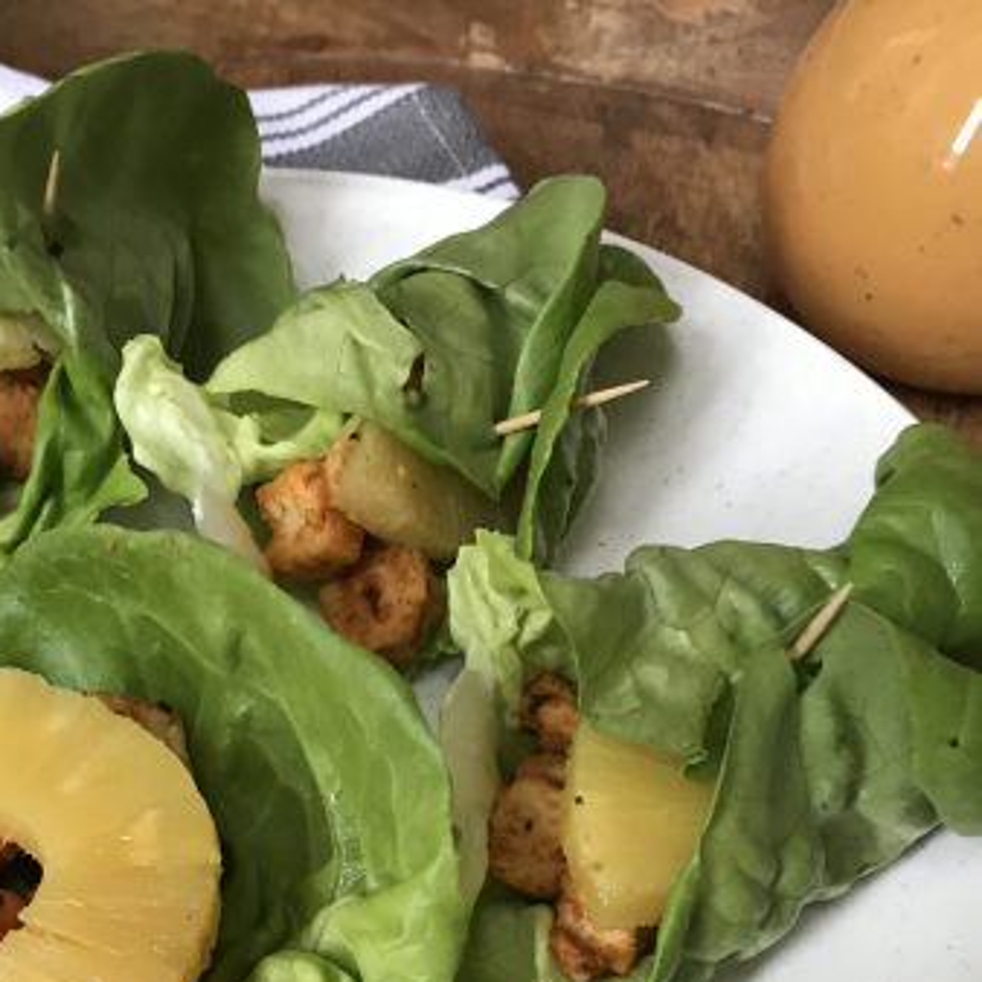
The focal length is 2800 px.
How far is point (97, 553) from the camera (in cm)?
51.9
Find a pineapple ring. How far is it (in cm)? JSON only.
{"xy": [68, 936], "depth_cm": 48.4}
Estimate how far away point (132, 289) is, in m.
0.600
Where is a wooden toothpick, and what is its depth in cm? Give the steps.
Pixel: (579, 405)
Edge pixels: (495, 431), (646, 382)
Size in the image = √((646 - 495)² + (431 - 382)²) = 159 px
Actual size ≈ 3.2 cm
Depth = focal length × actual size / size in the image = 2800 × 3.2 / 159 = 56.4 cm
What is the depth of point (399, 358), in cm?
56.1
